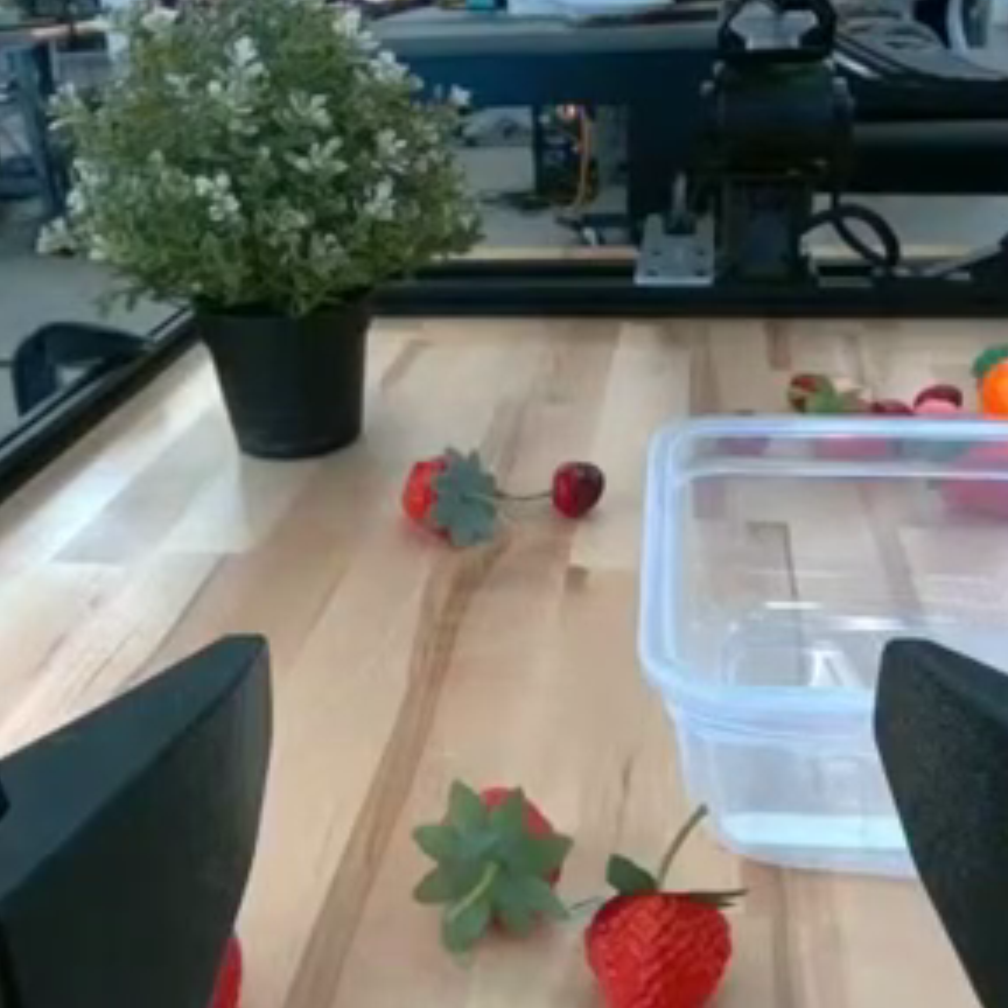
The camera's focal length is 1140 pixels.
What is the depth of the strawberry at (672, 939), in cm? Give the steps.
Real size ~ 3.3 cm
Edges: (592, 974), (724, 918)
Size in pixels = sqrt((724 - 592)**2 + (974 - 918)**2) = 143 px
Distance = focal length * real size / size in pixels = 1140 * 3.3 / 143 = 26.3 cm
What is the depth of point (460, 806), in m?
0.29
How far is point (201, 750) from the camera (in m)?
0.08
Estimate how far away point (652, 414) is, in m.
0.56
